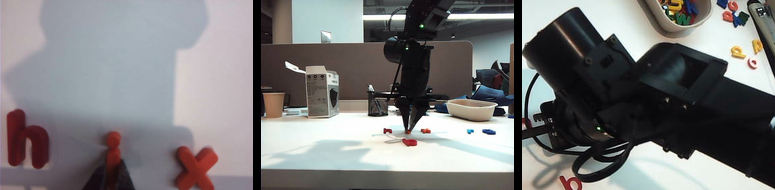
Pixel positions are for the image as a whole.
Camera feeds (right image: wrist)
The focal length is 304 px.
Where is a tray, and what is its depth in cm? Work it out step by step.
Position in the image: (663, 13)
Edges: (647, 6), (711, 6)
Size in the image = 711 - 647 = 64 px
True size: about 11.8 cm
Distance = focal length * true size / size in the image = 304 * 11.8 / 64 = 56.1 cm
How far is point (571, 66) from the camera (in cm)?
24.7
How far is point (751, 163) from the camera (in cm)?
19.8
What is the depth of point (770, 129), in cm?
18.5
